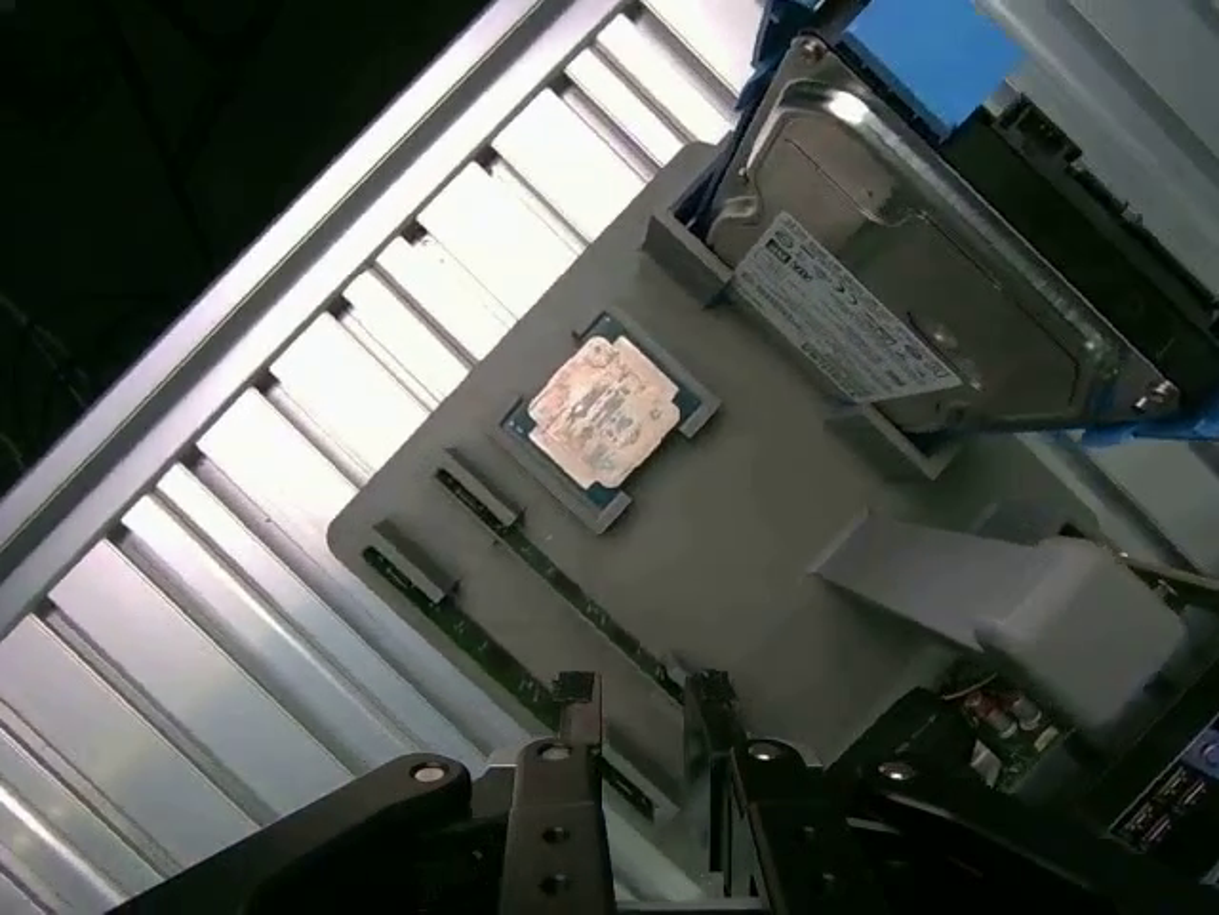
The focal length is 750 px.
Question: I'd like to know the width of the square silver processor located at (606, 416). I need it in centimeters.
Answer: It measures about 4.9 cm.

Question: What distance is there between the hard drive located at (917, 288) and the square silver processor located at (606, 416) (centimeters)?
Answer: Roughly 12.2 cm.

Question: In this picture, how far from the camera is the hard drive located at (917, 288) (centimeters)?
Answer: 16.5 cm or so.

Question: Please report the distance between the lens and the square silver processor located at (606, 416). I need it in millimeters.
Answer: It's roughly 263 mm from the lens.

